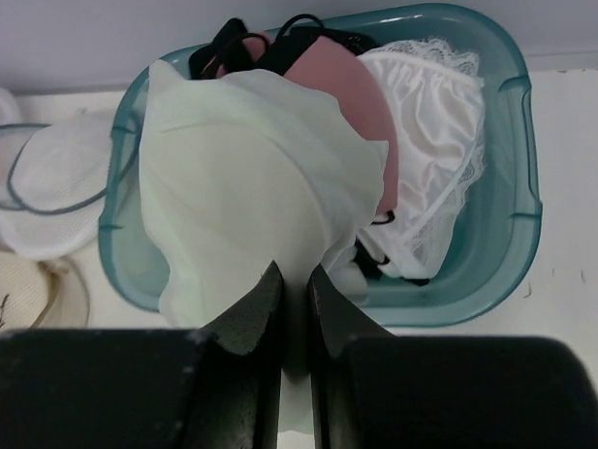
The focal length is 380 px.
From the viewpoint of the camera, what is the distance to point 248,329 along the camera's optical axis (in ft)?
0.27

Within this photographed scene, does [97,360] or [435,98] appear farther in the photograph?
[435,98]

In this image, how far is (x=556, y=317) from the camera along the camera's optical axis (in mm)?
304

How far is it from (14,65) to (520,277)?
1.924ft

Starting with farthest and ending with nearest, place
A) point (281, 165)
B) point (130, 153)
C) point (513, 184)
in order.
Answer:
point (130, 153)
point (513, 184)
point (281, 165)

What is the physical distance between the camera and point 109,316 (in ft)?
1.43

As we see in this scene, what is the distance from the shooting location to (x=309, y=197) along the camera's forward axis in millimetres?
149

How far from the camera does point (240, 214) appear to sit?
16.3 cm

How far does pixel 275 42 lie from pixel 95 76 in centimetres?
32.6

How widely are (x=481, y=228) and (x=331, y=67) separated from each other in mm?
162

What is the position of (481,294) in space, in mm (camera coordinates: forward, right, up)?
(256, 124, -47)

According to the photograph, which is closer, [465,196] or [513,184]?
[513,184]

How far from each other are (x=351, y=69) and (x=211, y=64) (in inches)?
3.72

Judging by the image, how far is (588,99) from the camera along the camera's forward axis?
1.079 ft

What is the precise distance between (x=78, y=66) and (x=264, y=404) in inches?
19.96

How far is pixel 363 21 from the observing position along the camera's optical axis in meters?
0.30

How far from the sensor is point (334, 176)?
0.525ft

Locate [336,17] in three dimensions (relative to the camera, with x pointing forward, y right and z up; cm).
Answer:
(30.8, 3.1, 16.9)

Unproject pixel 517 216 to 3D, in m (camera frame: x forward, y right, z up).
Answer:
(0.260, 0.151, 0.005)

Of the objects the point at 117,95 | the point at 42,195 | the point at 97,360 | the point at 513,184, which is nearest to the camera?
the point at 97,360

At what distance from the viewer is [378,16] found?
298mm

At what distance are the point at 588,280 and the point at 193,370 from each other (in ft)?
1.19

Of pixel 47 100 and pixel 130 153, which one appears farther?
pixel 47 100
